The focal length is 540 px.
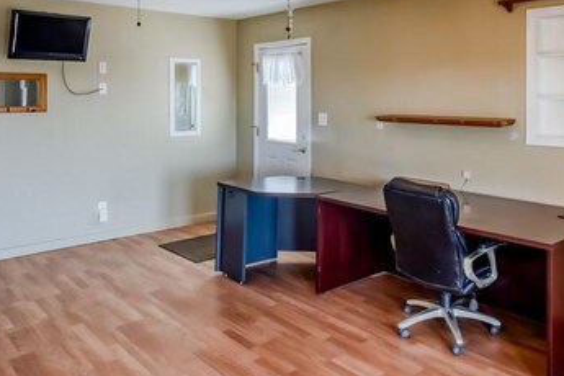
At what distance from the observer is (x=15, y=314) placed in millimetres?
3933

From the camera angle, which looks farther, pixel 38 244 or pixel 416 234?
pixel 38 244

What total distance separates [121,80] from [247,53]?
144 cm

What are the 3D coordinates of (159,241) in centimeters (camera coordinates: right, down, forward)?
(-121, 52, 569)

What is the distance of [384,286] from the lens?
14.0ft

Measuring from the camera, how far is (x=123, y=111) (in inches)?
225

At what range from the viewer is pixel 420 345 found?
3.21 m

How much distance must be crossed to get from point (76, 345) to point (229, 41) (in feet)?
13.1

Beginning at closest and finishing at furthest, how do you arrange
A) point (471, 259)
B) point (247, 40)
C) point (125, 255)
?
point (471, 259) → point (125, 255) → point (247, 40)

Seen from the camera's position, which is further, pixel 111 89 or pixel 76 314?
pixel 111 89

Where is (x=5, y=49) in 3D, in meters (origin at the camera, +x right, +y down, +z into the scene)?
(-2.40, -1.23, 4.97)

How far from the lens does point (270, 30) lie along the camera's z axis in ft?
19.0

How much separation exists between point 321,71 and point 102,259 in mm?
2660

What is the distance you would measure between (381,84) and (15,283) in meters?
3.36

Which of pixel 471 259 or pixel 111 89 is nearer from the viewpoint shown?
pixel 471 259

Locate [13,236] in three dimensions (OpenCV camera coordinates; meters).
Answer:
(-2.40, 0.42, 5.24)

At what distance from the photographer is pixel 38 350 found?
337 cm

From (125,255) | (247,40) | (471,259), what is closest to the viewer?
(471,259)

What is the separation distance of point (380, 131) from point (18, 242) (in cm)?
344

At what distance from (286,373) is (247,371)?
213mm

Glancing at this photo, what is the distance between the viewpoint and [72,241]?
5.56 m

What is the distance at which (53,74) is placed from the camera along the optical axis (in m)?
5.25

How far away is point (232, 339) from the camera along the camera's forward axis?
3.41m
